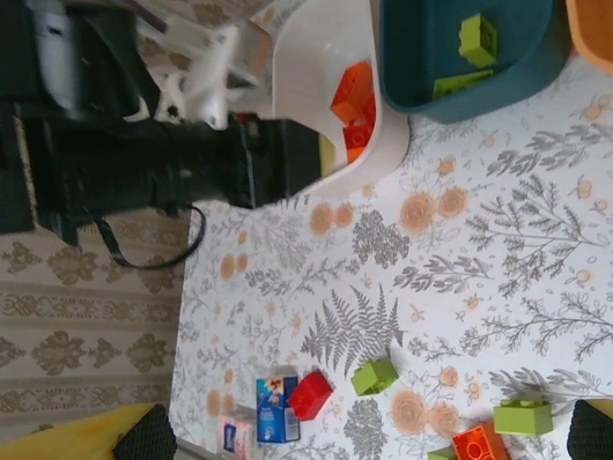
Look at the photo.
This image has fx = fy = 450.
Operator: To approach the lime green brick near x=518, y=417 from its side facing toward the gripper, should you come in from the right or left, in the camera's view?
Robot: left
Operator: To grab the lime green brick near x=518, y=417, should the gripper head right or left in the camera's view?
Robot: right
